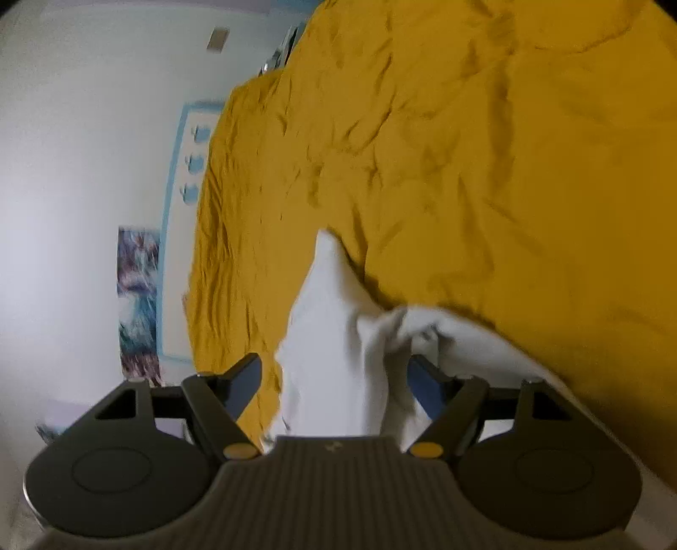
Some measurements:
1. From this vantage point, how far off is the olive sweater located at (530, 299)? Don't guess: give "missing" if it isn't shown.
missing
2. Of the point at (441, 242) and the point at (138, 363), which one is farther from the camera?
the point at (138, 363)
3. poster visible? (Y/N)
Y
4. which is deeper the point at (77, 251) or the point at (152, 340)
the point at (152, 340)
